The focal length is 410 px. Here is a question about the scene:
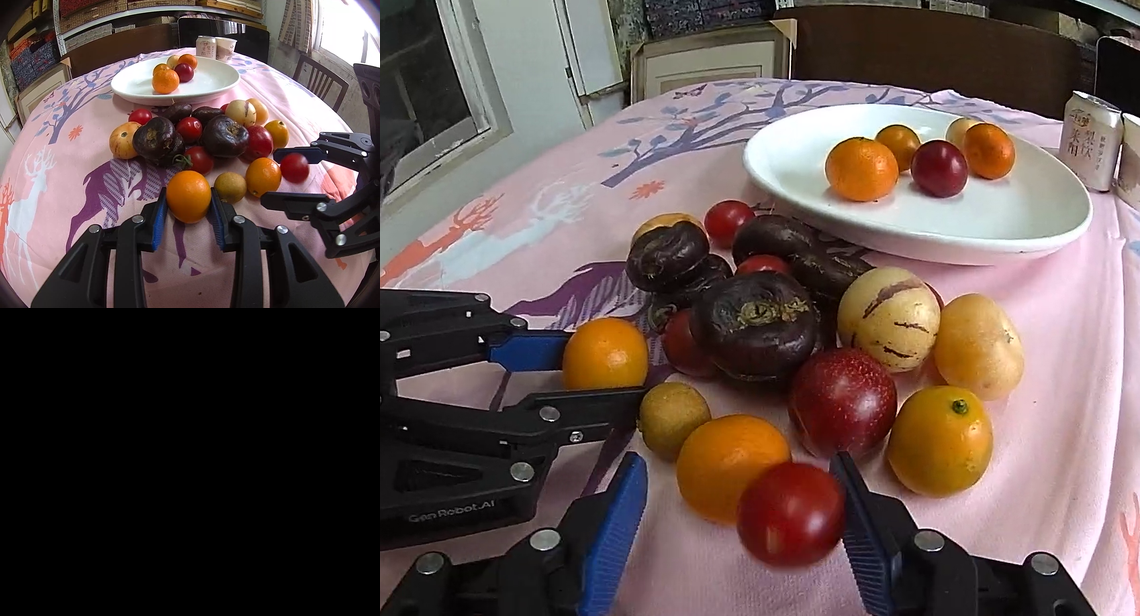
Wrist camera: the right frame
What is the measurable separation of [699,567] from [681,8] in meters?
1.70

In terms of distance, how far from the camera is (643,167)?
38.3cm

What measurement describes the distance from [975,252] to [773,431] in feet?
0.44

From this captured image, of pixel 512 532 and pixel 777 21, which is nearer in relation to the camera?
pixel 512 532

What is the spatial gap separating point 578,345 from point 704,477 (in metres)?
0.08

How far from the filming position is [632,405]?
0.15 metres

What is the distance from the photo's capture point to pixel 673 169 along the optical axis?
36.4 cm

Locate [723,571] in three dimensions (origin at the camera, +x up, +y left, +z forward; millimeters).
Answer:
(-84, 11, 113)

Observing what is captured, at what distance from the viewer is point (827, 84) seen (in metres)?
0.56

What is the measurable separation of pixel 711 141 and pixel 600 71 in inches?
50.13

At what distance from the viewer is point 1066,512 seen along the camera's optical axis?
0.345 ft

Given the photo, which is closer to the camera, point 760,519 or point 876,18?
point 760,519

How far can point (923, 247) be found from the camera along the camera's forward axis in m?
0.19

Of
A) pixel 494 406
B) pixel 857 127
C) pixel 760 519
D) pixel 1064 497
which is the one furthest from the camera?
pixel 857 127

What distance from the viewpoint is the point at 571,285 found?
0.811ft

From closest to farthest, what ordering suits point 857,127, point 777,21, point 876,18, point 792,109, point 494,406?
point 494,406
point 857,127
point 792,109
point 876,18
point 777,21

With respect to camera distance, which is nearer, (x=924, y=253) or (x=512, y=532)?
(x=512, y=532)

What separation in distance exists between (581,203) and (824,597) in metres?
0.35

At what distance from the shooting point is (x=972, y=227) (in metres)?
0.24

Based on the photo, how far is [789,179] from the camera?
291 mm

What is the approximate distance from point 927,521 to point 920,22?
121.4 cm

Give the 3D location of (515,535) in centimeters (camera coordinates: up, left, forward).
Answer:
(-8.6, 9.6, 12.2)

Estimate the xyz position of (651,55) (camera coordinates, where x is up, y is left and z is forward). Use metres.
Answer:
(0.945, 0.382, 1.284)
